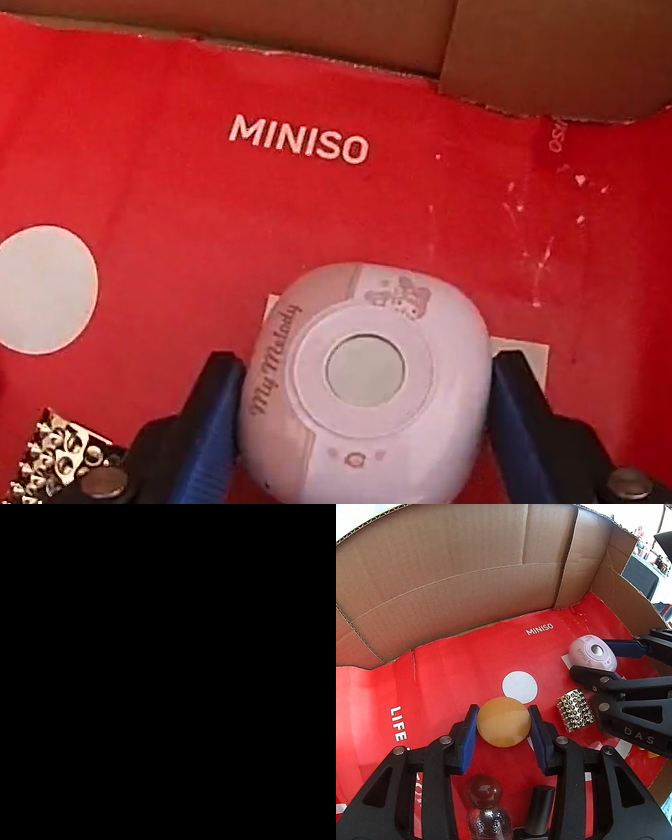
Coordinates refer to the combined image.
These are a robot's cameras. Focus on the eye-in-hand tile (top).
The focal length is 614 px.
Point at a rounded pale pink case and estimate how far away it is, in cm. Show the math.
Location: (368, 393)
Edges: (250, 371), (482, 418)
Size in pixels = √((482 − 250)² + (418 − 371)²) = 237 px
Actual size ≈ 4.2 cm
Distance from the camera = focal length × actual size ÷ size in pixels = 614 × 4.2 ÷ 237 = 10.9 cm
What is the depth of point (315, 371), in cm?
10.1
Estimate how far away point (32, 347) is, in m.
0.124
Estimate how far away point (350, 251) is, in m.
0.140
